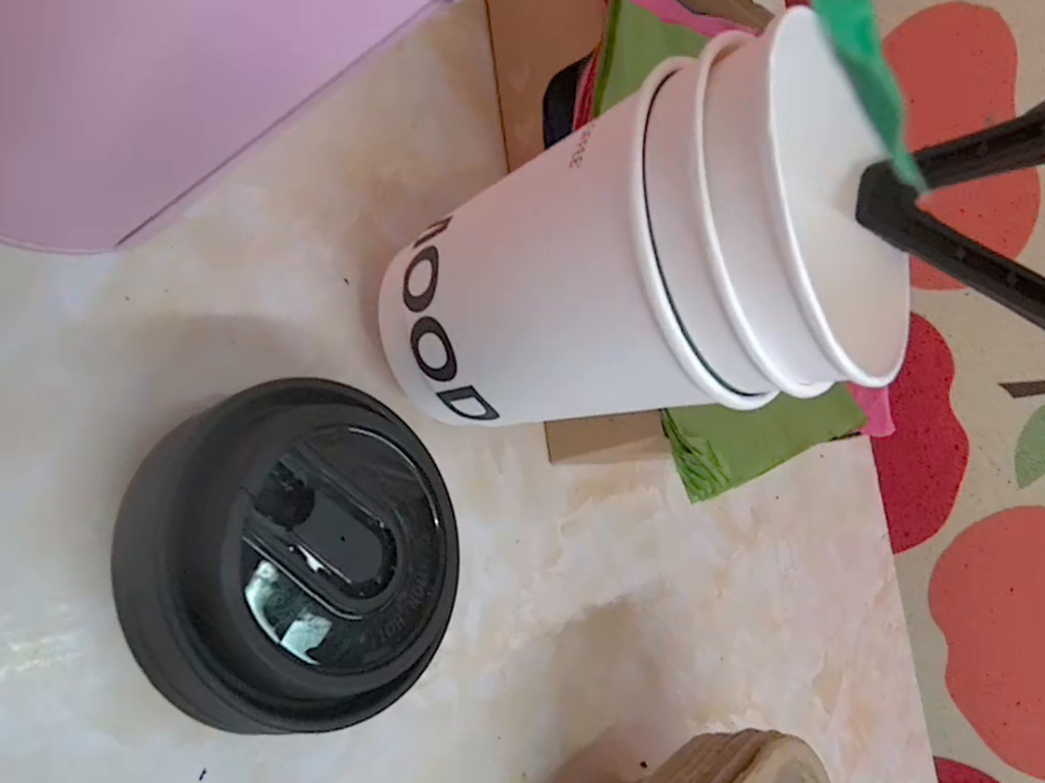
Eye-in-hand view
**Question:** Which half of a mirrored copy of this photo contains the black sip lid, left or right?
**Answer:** right

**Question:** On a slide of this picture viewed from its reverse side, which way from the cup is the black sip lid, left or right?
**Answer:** right

